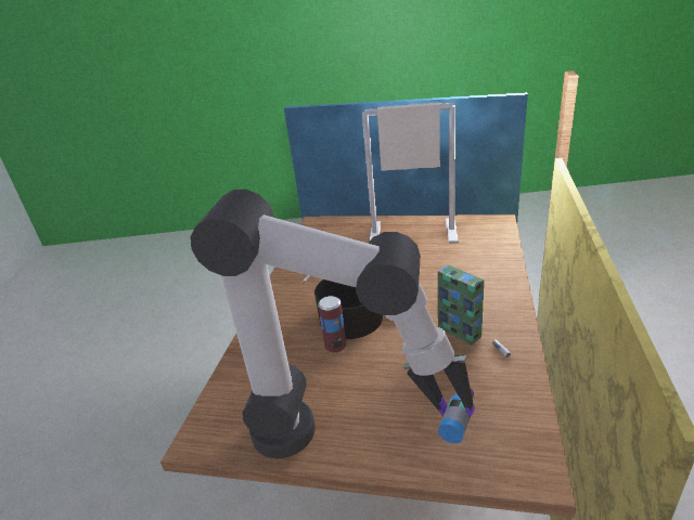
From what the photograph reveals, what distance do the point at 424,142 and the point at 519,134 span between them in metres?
0.325

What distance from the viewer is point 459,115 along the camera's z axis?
5.151 ft

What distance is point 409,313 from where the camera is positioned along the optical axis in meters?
0.797

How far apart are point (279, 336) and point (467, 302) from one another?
46.6 centimetres

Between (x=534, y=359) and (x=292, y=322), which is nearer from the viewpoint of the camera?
(x=534, y=359)

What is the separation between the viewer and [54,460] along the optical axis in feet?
6.645

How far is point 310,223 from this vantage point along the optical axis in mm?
1812

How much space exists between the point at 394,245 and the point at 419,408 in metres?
0.405

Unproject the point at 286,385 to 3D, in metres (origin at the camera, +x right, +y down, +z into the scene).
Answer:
(-0.110, 0.229, 0.907)

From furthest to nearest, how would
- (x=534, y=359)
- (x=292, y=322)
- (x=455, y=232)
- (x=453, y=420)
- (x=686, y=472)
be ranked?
(x=455, y=232) → (x=292, y=322) → (x=534, y=359) → (x=453, y=420) → (x=686, y=472)

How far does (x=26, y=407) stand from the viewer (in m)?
2.308

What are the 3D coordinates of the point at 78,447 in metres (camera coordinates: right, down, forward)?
(-1.121, 0.786, 2.071)

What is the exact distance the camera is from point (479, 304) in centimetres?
112.6

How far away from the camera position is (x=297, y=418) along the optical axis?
96.7 cm

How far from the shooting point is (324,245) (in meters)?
0.759

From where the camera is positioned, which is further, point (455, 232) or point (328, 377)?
point (455, 232)

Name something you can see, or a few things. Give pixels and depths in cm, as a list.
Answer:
- box (460, 303): 113.5 cm
- can (332, 324): 114.4 cm
- bottle (454, 420): 85.0 cm

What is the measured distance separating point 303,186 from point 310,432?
3.408ft
